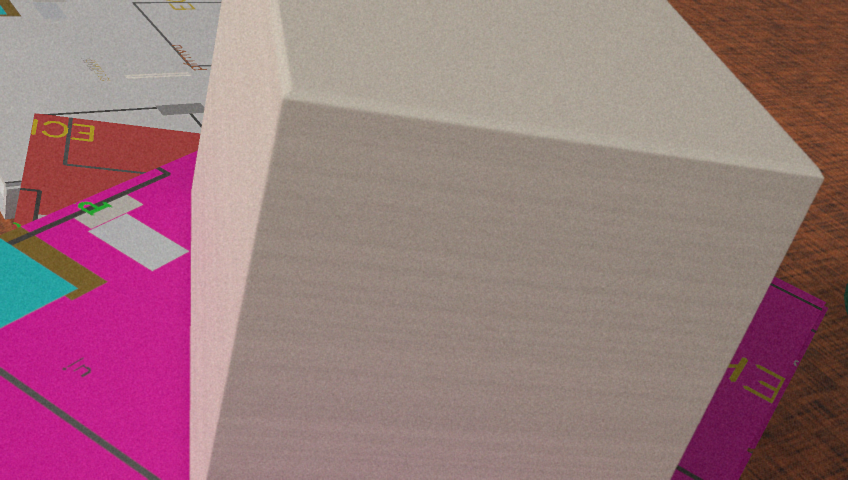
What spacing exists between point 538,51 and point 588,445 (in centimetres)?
4.9

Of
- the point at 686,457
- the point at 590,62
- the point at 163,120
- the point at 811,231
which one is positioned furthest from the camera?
the point at 811,231

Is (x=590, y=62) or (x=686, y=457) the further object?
(x=686, y=457)

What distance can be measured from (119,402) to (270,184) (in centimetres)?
6.5

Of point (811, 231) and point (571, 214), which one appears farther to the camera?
point (811, 231)

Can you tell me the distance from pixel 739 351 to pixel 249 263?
0.128m

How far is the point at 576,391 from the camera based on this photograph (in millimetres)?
132

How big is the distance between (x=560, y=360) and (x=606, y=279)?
0.040 ft

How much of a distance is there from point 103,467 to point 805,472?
0.174 meters

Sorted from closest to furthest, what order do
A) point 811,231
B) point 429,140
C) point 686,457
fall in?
point 429,140 → point 686,457 → point 811,231

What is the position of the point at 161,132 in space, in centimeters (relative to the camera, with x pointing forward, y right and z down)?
(25.1, -6.0, -2.5)

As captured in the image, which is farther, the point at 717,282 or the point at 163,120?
the point at 163,120

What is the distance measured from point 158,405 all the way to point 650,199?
0.268 ft

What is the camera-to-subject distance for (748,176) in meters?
0.118

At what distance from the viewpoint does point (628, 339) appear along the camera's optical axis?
128 millimetres

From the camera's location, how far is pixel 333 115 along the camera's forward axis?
10.5 centimetres

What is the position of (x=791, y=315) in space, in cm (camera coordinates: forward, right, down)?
(22.8, 7.7, 1.6)

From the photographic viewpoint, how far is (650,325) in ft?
0.418

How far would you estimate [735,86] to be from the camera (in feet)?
0.442

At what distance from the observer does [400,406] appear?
0.420ft

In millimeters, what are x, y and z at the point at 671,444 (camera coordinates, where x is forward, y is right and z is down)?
(140, 32, 26)

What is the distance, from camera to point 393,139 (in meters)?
0.107

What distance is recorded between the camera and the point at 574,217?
0.117m
